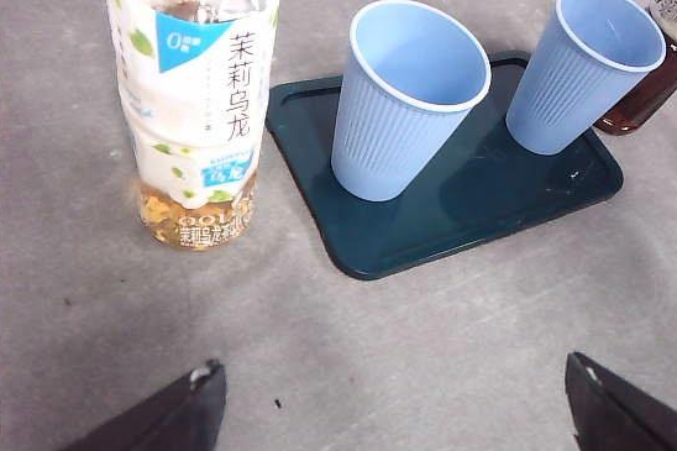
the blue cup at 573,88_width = 7.1 cm
